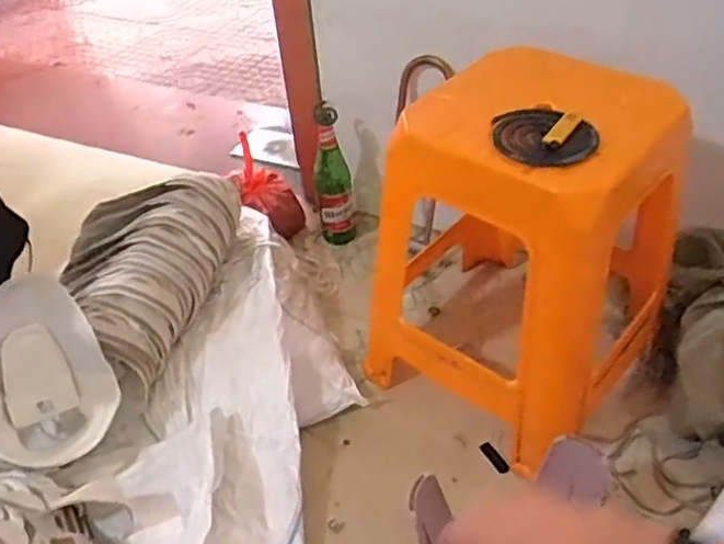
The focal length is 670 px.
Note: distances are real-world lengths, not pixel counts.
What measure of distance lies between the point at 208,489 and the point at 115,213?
53.8 centimetres

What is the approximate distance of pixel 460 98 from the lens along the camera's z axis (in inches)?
36.06

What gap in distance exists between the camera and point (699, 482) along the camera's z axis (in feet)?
3.284

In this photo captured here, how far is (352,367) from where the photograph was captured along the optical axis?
1.172 m

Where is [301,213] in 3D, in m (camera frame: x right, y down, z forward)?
(-0.131, -0.127, 1.473)

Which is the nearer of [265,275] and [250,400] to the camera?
[250,400]

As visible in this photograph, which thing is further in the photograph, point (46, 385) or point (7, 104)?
point (7, 104)

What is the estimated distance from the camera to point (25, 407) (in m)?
0.950

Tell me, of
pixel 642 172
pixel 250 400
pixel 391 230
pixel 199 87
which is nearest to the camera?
pixel 642 172

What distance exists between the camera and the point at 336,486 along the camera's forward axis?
1.002m

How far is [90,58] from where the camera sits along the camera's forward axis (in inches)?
91.95

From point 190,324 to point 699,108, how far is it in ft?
3.825

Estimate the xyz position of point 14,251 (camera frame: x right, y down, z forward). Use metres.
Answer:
(-0.503, -0.029, 0.980)

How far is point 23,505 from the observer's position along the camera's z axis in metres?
0.837

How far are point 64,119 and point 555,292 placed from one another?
6.173 ft

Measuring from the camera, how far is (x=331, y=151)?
1.295 meters

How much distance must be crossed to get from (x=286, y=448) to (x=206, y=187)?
47.9 cm

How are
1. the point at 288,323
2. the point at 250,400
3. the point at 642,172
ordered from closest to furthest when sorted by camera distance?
the point at 642,172 < the point at 250,400 < the point at 288,323

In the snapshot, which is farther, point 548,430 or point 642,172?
point 548,430

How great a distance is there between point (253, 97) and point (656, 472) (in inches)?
59.05

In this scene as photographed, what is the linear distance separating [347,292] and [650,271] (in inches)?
21.20

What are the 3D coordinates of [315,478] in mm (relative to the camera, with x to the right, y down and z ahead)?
(-67, 303, 982)

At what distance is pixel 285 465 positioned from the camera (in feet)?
3.199
